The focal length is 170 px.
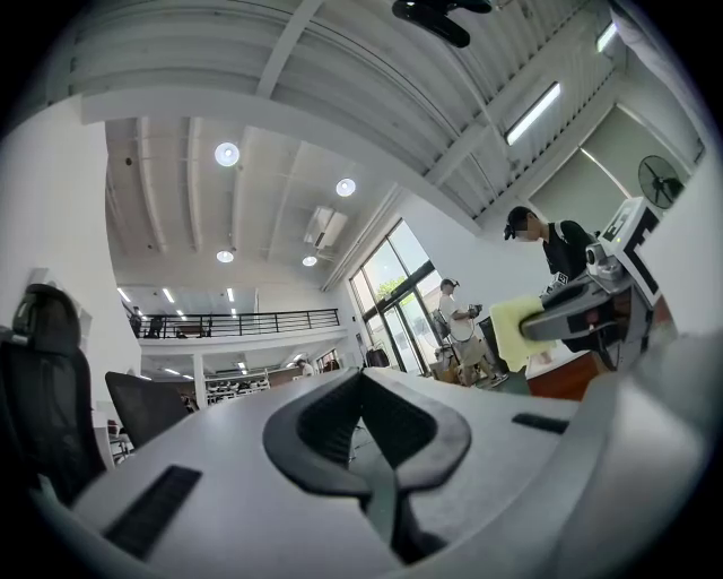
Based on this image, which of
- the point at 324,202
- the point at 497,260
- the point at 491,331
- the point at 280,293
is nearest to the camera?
the point at 491,331

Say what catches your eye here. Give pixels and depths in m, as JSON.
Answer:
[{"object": "cloth", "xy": [514, 331], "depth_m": 0.151}]

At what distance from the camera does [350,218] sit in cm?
577.8

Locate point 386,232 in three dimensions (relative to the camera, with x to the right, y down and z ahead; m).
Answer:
(0.927, -1.799, 5.460)

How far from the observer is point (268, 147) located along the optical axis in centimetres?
319.0

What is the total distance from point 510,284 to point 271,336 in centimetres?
650.0

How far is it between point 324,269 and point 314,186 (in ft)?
12.55

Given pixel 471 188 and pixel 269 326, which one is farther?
pixel 269 326

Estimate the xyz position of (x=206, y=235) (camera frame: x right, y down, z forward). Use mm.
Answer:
(-5130, -1710, 4474)

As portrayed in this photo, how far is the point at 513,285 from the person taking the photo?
258.6 cm

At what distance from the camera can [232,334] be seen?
462.1 centimetres

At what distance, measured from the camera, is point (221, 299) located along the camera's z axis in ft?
16.23

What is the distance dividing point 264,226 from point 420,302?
5496 mm

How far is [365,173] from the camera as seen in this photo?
4.44 meters

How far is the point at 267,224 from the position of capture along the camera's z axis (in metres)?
5.09

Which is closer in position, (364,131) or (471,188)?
(364,131)

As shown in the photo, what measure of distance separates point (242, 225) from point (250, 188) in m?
1.35

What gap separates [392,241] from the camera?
548.6 centimetres
